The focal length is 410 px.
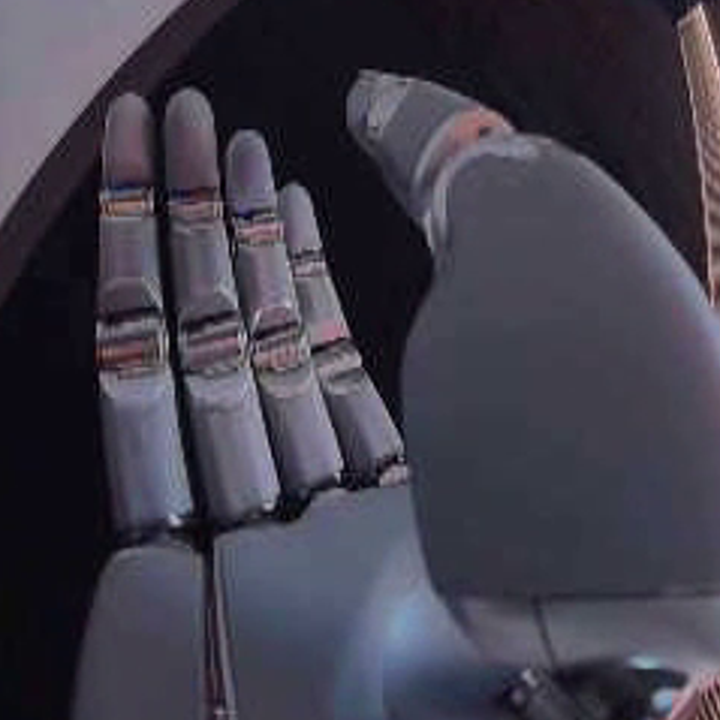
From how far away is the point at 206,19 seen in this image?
0.990 feet

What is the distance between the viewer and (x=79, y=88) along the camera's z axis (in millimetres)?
186

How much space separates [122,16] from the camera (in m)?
0.180

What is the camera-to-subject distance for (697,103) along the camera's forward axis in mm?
1726

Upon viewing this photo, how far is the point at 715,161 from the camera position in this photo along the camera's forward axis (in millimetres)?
1597

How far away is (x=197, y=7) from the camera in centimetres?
27.9

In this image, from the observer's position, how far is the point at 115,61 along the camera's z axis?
0.663ft
